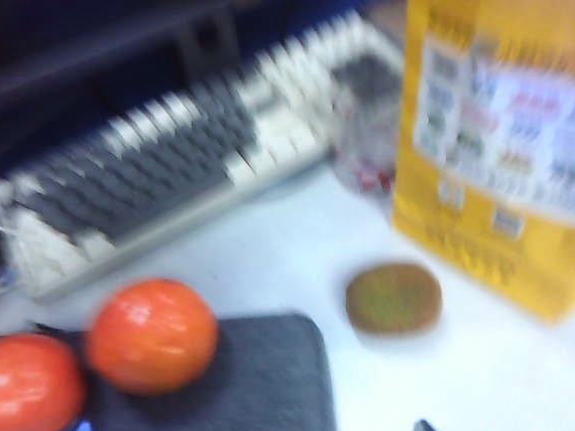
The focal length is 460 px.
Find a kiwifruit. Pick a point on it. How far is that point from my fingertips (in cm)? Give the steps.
Where the fingertips would meet: at (249, 426), depth ≈ 9.5 cm
Kiwifruit: at (393, 298), depth ≈ 32.3 cm
Ahead = object depth - fingertip depth = 32.3 - 9.5 = 22.8 cm
Right of the fingertips ≈ 8.0 cm
Down from the fingertips ≈ 0.1 cm
Total distance = √(ahead² + right² + down²) = √(22.8² + 8.0² + 0.1²) = 24.2 cm
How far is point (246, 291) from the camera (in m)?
0.395
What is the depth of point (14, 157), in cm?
46.2
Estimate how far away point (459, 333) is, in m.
0.352
